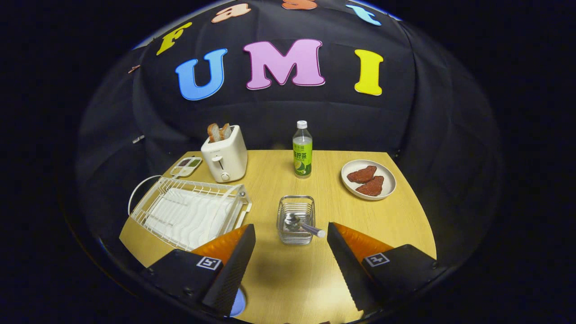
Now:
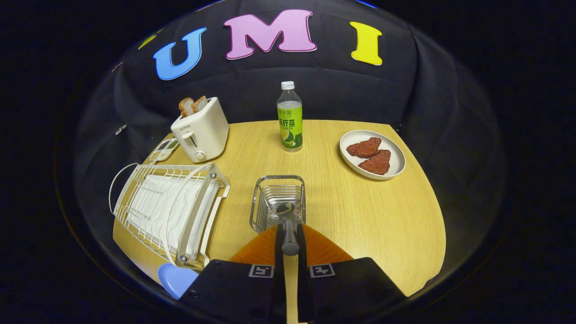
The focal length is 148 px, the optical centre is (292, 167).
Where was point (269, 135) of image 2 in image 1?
[283, 163]
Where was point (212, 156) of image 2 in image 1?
[235, 178]
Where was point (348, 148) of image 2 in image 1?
[348, 176]
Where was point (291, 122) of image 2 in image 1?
[304, 155]
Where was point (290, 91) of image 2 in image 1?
[303, 130]
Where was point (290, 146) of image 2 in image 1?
[301, 174]
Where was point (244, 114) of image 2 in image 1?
[260, 142]
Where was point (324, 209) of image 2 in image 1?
[327, 222]
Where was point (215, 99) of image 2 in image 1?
[237, 127]
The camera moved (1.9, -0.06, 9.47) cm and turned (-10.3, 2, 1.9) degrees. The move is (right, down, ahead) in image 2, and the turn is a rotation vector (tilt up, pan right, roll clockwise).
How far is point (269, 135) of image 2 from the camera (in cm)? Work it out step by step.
Match in image 1: (283, 163)
Lens distortion: too large to triangulate
Depth ≈ 48.5 cm
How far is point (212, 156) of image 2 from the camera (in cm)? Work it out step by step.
Match in image 1: (235, 178)
Lens distortion: too large to triangulate
Depth ≈ 39.4 cm
